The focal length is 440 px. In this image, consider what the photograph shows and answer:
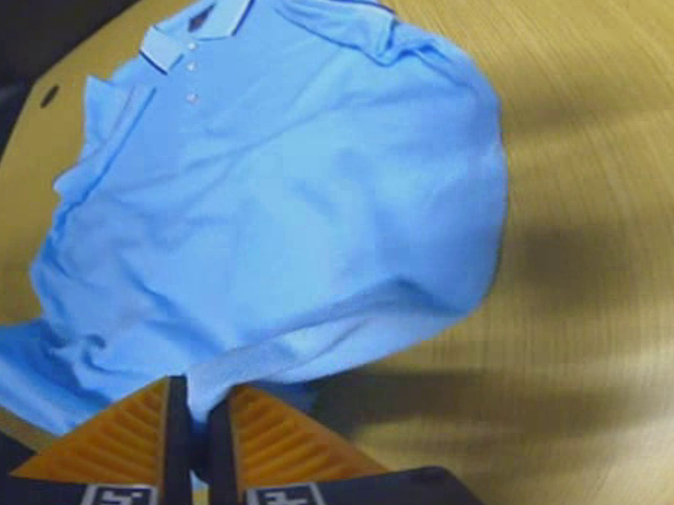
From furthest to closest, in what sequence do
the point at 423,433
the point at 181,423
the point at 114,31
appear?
the point at 114,31 → the point at 423,433 → the point at 181,423

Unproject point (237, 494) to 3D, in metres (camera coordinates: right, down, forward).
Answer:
(-0.016, 0.058, 0.077)

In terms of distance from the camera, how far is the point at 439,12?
240 millimetres

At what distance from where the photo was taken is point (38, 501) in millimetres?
55

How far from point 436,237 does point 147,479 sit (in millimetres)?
170

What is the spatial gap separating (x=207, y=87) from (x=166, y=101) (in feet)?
0.17

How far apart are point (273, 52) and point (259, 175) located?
0.13 m

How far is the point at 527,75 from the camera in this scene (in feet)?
0.65

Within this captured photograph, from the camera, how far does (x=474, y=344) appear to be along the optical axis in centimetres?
18.5

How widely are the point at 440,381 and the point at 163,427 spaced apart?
12.6cm

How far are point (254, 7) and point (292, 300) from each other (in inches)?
12.07

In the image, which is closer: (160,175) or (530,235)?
(530,235)

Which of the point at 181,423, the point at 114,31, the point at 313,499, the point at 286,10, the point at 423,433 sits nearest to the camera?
the point at 313,499

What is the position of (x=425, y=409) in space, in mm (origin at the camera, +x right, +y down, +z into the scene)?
(46, 80, 185)

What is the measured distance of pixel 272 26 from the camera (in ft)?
1.05

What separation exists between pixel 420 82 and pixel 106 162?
0.31 metres

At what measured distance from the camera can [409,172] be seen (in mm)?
219

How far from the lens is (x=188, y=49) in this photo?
370 millimetres

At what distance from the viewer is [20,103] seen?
0.62m

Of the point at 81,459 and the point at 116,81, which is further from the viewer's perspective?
the point at 116,81

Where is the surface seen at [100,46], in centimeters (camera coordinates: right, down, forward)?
(-34.0, -36.5, 52.9)

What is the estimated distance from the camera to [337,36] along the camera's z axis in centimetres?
27.3

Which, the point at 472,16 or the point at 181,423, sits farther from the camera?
the point at 472,16
